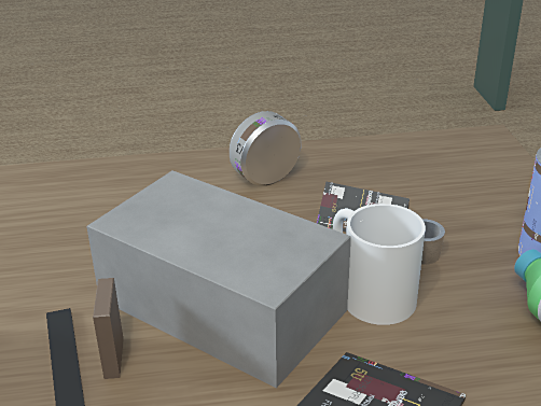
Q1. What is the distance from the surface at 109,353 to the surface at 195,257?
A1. 10.8 centimeters

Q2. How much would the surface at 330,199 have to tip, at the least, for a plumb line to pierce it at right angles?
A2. 54 degrees

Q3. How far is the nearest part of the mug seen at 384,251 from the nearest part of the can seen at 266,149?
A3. 16.2 centimeters

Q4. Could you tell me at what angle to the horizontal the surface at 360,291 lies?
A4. 90 degrees

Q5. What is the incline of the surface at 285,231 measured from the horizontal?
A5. 0 degrees

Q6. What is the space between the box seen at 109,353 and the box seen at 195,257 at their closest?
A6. 2.7 centimeters

